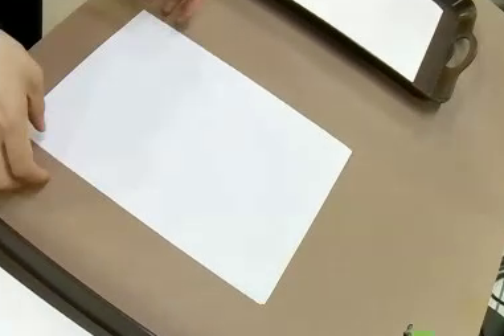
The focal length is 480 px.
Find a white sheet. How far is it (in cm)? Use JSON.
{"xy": [155, 121], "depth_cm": 48.3}
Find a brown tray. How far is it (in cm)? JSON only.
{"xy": [451, 50], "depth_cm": 65.8}
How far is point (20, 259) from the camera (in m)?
0.385
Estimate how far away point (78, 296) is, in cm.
38.4
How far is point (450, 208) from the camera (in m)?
0.552
